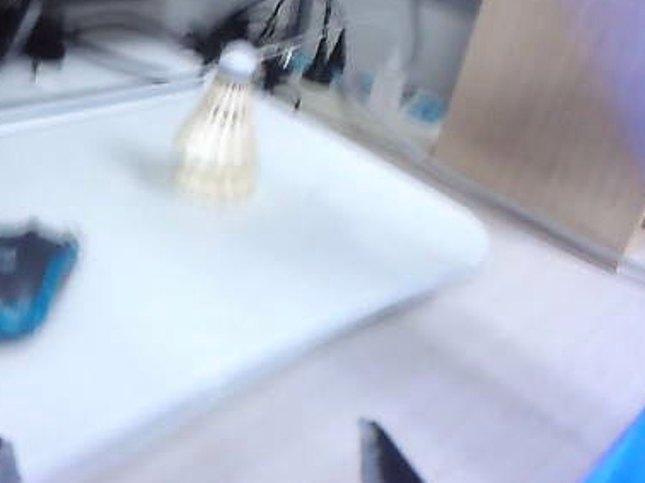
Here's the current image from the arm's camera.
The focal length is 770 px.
1. Starting your eye at the badminton ball in the image and moving it to the mouse, does your gaze move left or right?
left
2. Would 'it's to the right of the mouse' be a correct hint for locating the badminton ball in this photo?
yes
3. If the items were listed from top to bottom as they appear in the image, would the mouse come before the badminton ball?
no
